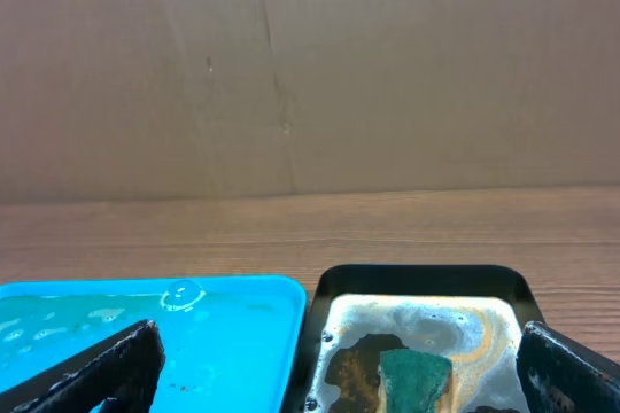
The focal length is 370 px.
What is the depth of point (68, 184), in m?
0.723
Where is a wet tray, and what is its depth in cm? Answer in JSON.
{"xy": [451, 311], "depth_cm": 34.8}
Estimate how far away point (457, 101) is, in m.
0.549
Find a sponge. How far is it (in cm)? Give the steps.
Pixel: (413, 371)
Edge pixels: (381, 380), (447, 383)
Apparent size = √((447 - 381)² + (383 - 380)²) = 66 px
True size ≈ 4.6 cm
Distance = focal length × true size / apparent size = 370 × 4.6 / 66 = 25.8 cm
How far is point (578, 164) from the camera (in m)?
0.570
